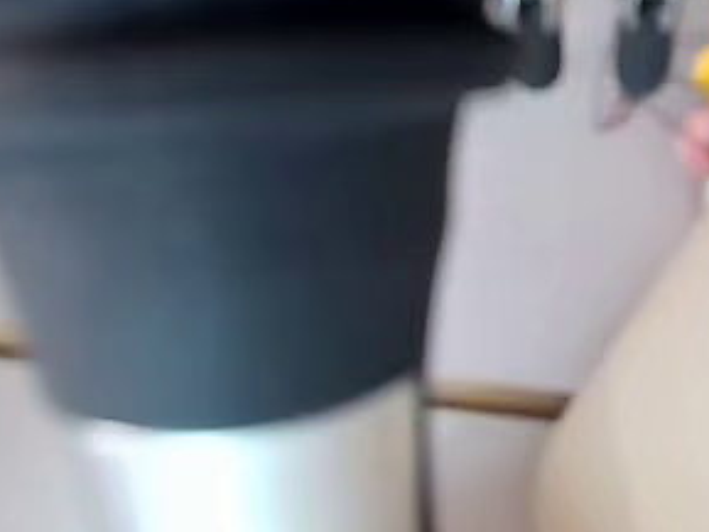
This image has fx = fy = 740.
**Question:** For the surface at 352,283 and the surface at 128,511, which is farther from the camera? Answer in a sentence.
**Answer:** It would be the surface at 128,511.

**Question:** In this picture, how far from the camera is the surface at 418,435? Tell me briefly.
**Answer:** Roughly 19.6 centimeters from the viewpoint.

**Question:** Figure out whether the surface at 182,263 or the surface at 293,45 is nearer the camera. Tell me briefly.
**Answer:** Going with the surface at 293,45.

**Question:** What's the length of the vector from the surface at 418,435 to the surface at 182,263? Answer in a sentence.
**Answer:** It's about 9.0 centimeters.

